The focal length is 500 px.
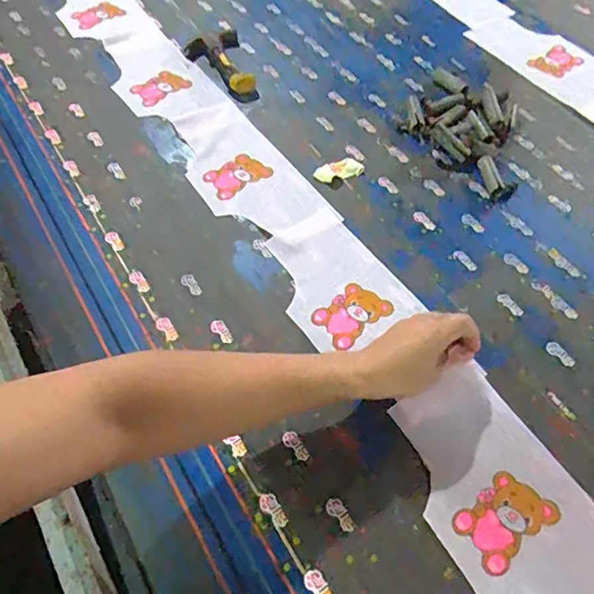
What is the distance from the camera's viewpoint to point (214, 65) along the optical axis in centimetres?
82.0

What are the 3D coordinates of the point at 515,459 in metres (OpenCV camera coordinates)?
(0.213, 0.158, 0.485)

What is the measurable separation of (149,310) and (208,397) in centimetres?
21.5

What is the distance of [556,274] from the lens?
0.62m

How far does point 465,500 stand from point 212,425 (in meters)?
0.25

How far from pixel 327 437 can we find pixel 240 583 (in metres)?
0.15

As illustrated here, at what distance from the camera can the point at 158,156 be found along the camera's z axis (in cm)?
71.5

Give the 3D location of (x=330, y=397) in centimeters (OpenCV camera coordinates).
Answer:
(3.1, 9.3, 46.2)

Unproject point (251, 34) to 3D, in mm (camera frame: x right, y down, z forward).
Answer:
(-80, -465, 883)

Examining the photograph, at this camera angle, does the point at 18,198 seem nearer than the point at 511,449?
No

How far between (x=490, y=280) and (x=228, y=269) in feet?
1.06

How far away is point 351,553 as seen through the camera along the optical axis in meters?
0.45

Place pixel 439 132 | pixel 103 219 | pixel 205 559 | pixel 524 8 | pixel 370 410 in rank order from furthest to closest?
pixel 524 8 > pixel 439 132 > pixel 103 219 > pixel 370 410 > pixel 205 559

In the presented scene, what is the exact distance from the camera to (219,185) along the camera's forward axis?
0.69m

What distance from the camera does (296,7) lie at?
0.92 m

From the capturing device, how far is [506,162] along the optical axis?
27.93 inches

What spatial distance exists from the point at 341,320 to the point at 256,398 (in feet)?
0.61

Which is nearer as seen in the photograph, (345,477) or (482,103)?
(345,477)

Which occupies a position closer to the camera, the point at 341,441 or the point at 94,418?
the point at 94,418

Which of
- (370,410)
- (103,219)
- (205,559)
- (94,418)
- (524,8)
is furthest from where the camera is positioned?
(524,8)

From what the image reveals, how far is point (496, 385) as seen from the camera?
53.3 cm

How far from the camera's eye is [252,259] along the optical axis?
2.045ft

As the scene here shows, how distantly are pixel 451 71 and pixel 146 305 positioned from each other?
24.54 inches
